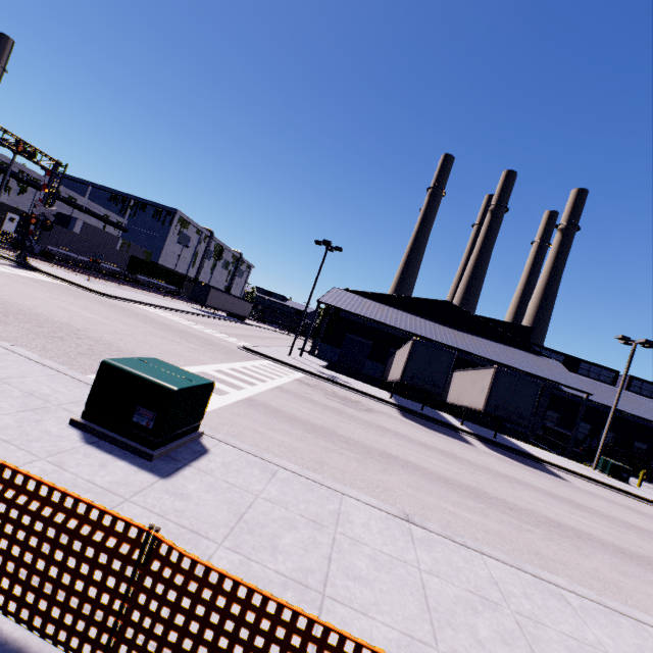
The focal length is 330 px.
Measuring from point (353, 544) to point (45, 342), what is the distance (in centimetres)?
1008

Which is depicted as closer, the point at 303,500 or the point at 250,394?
the point at 303,500

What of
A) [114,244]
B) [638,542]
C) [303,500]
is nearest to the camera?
[303,500]

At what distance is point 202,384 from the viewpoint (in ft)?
18.7

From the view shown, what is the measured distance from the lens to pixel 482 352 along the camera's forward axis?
29.0 m

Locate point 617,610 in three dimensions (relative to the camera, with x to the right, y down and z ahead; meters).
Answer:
(4.72, 4.61, 5.29)

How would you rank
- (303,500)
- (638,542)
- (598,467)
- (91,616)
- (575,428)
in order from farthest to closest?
(575,428) > (598,467) > (638,542) > (303,500) > (91,616)

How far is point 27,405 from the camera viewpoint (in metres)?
5.16

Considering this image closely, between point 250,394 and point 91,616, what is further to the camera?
point 250,394

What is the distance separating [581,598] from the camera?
5309 mm

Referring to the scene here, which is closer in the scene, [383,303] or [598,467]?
[598,467]

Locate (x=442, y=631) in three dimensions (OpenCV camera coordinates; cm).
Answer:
(127, 335, 359)

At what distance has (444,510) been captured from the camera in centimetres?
756

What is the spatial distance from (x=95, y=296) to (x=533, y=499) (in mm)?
27680

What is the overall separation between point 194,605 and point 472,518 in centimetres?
757

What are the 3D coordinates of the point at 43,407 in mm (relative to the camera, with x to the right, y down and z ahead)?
(-4570, 1309, 5270)

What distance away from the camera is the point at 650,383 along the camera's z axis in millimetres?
39531

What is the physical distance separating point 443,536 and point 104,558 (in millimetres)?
5132

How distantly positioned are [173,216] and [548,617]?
70529 mm

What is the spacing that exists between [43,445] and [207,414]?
160 inches

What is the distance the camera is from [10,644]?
2164mm

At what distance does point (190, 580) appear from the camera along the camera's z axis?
6.97 ft

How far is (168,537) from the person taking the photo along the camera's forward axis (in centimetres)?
354
